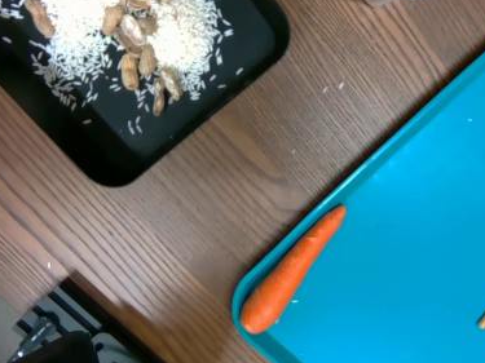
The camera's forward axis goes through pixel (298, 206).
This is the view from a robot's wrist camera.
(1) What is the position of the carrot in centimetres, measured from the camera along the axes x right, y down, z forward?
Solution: -2.2, 7.7, 35.9
